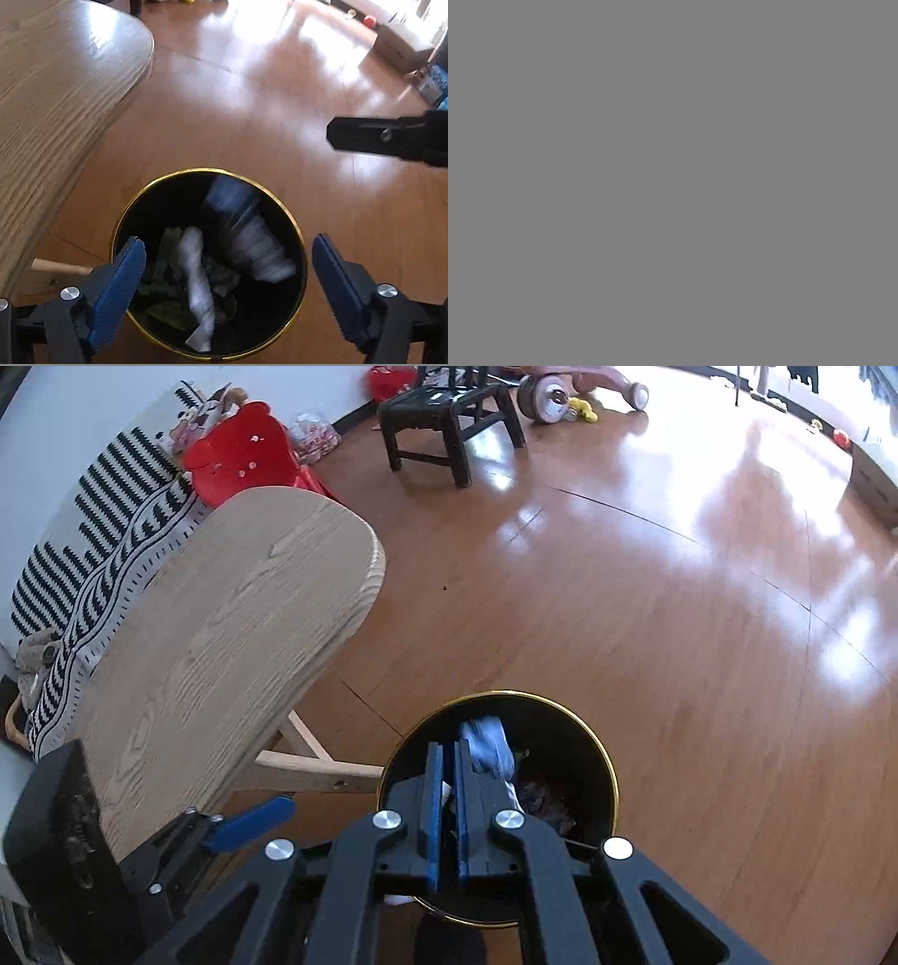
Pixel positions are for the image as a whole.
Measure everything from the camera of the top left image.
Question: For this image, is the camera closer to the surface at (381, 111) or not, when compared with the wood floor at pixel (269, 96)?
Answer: No

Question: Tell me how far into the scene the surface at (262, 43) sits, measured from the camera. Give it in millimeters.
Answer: Maybe 1186 millimeters.

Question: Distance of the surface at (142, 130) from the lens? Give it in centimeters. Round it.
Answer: 71 centimeters.

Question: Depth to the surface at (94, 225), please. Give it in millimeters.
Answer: Depth: 534 millimeters.

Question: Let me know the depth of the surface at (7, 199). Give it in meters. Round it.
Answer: It's about 0.09 meters away.

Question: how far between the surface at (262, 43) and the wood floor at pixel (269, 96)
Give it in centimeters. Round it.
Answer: Straight line: 43 centimeters.

